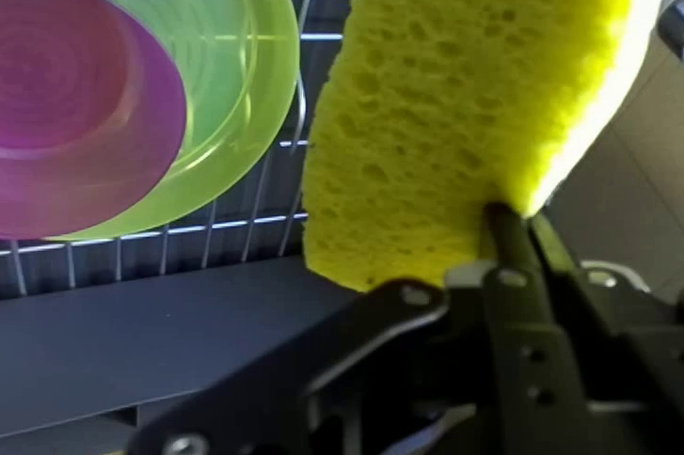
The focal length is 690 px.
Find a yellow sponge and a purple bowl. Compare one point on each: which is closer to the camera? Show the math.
Yellow sponge: pixel (478, 46), depth: about 14.6 cm
Purple bowl: pixel (17, 112), depth: about 31.0 cm
Compare the depths: 14.6 < 31.0
Closer: yellow sponge
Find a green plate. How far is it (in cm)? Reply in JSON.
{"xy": [243, 74], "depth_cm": 36.7}
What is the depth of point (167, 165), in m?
0.305
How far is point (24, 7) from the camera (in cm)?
28.8
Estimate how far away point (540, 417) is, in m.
0.084
